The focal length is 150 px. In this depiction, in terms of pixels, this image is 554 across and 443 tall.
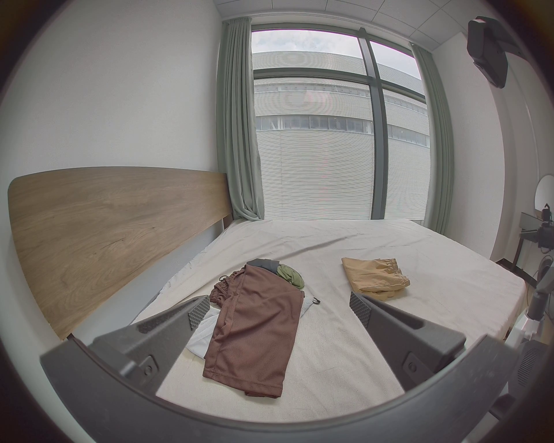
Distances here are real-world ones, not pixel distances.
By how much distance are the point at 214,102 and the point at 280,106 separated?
0.649 meters

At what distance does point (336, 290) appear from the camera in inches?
19.99

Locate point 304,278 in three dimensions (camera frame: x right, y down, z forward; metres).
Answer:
(0.116, 0.236, 0.597)

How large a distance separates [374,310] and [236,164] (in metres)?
1.397

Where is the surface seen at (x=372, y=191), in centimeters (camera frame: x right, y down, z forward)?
(109.1, -34.7, 150.7)

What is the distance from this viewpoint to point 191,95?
761 millimetres

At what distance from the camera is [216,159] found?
3.946 feet

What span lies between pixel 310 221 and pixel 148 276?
4.278ft

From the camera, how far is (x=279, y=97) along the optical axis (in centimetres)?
126.7

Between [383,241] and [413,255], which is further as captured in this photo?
[383,241]

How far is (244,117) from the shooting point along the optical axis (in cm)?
118.9

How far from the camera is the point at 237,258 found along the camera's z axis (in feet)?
2.428

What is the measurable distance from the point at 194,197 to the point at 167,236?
1.086ft

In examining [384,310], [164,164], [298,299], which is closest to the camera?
[384,310]

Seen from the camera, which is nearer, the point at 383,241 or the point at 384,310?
the point at 384,310

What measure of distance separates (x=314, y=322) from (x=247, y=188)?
4.027 feet

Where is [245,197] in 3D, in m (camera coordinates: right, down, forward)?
(-0.295, -0.226, 1.389)

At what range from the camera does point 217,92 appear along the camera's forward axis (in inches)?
44.04

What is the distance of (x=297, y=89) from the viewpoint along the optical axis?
124.2cm

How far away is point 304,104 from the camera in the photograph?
128.3 cm

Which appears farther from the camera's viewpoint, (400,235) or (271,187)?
(271,187)

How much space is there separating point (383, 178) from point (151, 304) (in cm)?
200.2

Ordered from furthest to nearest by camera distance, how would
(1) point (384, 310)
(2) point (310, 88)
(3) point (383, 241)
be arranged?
(2) point (310, 88) → (3) point (383, 241) → (1) point (384, 310)
